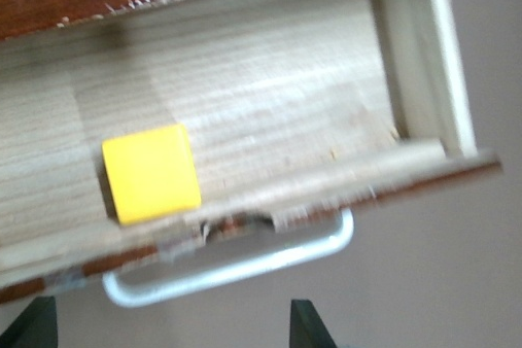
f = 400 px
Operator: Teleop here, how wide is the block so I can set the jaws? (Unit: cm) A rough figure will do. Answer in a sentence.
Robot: My estimate is 5 cm.
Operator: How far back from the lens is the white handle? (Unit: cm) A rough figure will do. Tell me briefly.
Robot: Somewhere near 29 cm.
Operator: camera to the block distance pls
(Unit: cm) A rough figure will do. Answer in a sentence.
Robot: The camera is 23 cm from the block.
